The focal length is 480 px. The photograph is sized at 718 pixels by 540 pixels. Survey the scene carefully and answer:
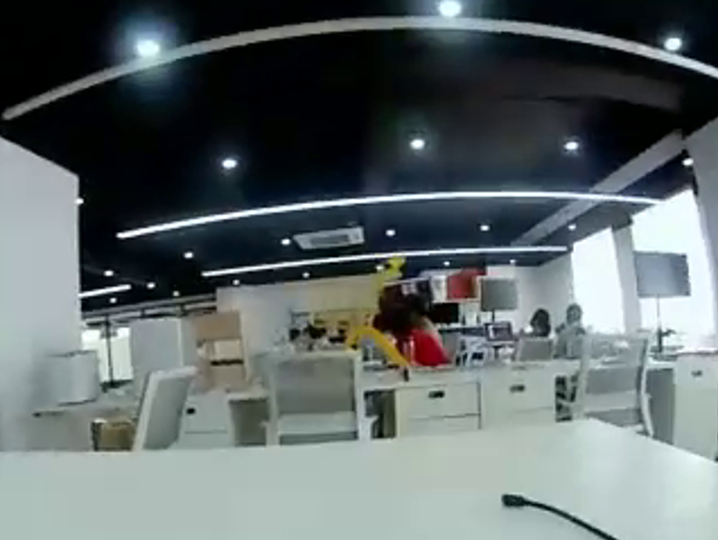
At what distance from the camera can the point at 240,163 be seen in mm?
4541

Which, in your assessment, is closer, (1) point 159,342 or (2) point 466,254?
(1) point 159,342

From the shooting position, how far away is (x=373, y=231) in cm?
611.4

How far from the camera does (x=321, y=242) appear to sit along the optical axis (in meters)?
5.685

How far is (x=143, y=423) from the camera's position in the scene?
130.7cm

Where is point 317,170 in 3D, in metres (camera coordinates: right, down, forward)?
(-0.401, -1.047, 4.937)

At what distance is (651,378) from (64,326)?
387.4cm

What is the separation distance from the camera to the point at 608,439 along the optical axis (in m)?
0.703

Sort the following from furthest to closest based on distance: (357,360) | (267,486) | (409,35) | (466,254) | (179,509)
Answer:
(466,254), (409,35), (357,360), (267,486), (179,509)

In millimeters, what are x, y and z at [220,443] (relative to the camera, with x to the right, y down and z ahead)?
(-675, 853, 2165)

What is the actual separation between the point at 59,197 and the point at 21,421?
1.708 m

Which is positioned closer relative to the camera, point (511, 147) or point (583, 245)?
point (511, 147)

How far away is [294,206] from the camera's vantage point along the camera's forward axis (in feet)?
17.475

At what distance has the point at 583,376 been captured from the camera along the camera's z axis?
2.191 m

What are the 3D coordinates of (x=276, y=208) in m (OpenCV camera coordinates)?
(-0.896, -0.696, 5.297)

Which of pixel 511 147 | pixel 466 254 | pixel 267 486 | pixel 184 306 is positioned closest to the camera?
pixel 267 486

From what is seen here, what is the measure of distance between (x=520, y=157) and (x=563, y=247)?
6.624ft

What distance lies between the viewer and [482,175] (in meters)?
5.382

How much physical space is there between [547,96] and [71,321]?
4222mm

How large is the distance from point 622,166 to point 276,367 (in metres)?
4.944

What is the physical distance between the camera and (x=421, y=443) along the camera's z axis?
0.802 m

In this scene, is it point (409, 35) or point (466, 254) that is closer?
point (409, 35)

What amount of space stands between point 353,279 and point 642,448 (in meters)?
5.318
